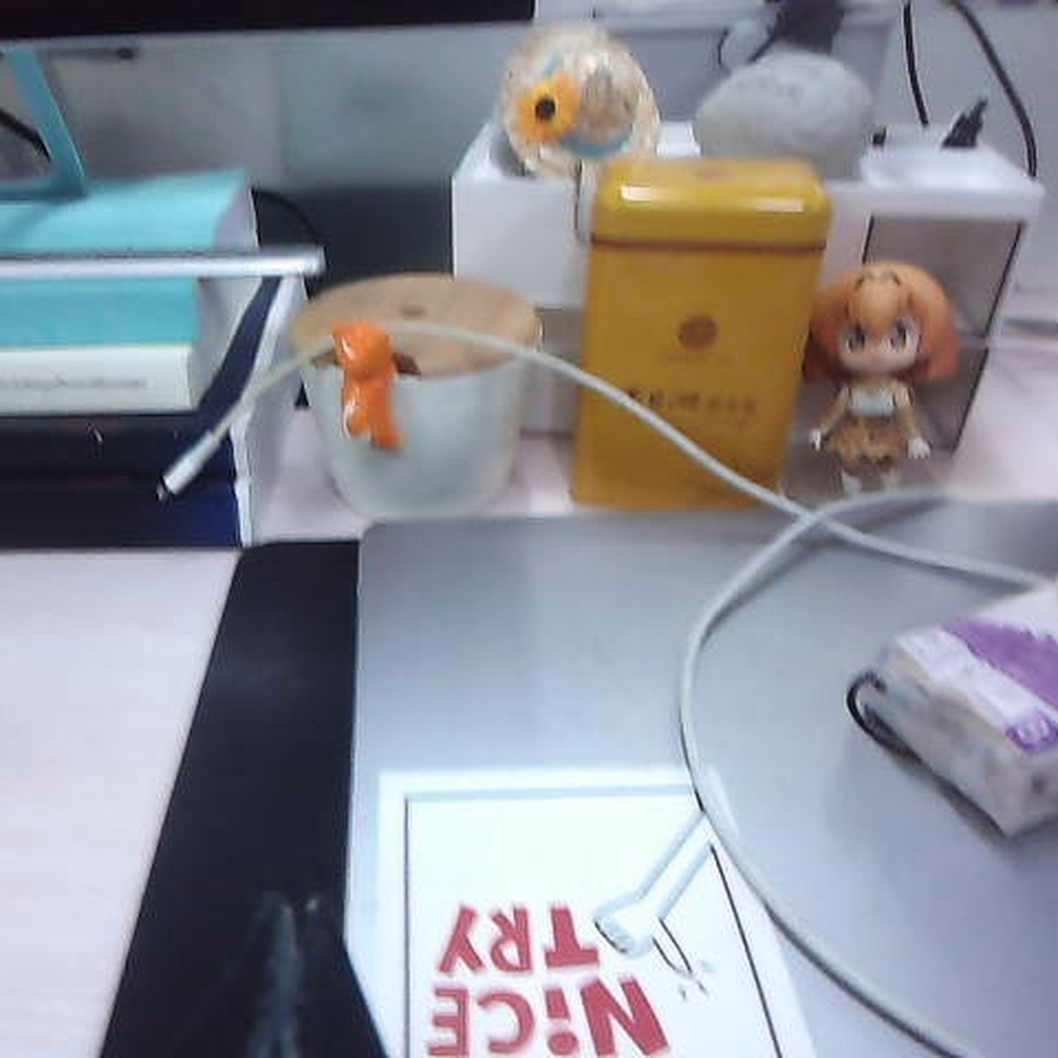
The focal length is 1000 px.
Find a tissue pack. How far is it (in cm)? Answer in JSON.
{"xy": [999, 706], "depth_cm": 24.7}
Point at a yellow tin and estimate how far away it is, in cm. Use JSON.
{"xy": [699, 329], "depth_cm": 38.5}
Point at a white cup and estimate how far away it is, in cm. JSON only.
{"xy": [408, 433], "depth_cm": 39.1}
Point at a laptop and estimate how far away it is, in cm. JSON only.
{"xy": [673, 662], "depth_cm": 31.3}
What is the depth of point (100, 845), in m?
0.290
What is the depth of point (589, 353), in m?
0.402
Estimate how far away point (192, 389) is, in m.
0.420
